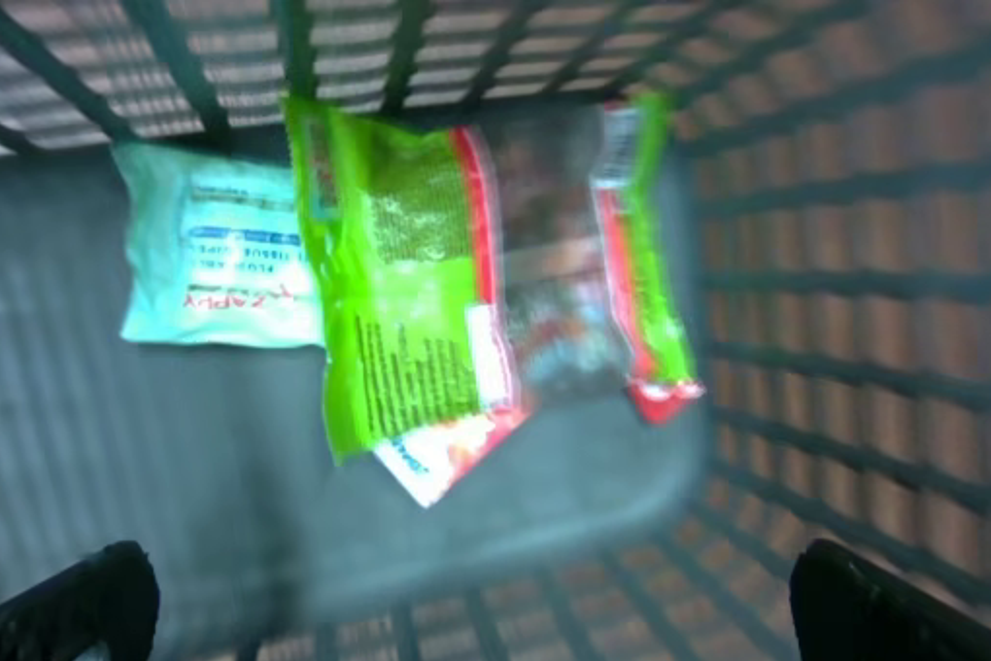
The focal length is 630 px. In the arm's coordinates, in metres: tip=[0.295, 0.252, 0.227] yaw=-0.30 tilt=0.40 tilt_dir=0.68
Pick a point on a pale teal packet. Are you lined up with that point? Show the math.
Pale teal packet: pixel (222, 290)
Going straight down, the gripper lands at: (386, 384)
Gap right in the image ≈ -0.064 m
Gap up in the image ≈ 0.037 m
Image right, in the arm's axes = (cos(yaw), sin(yaw)) = (cos(-0.30), sin(-0.30)) = (0.955, -0.296)
Image up, in the arm's axes = (-sin(yaw), cos(yaw)) = (0.296, 0.955)
Move = gap right × image right + gap up × image up = -0.064 × (0.955, -0.296) + 0.037 × (0.296, 0.955) = (-0.050, 0.054) m
Goal = tip + move = (0.295, 0.252) + (-0.050, 0.054) = (0.245, 0.306) m
Length of the move = √((-0.050)² + 0.054²) = 0.074 m
Lined up (within 0.02 m)? 0.074 ≥ 0.02, so no
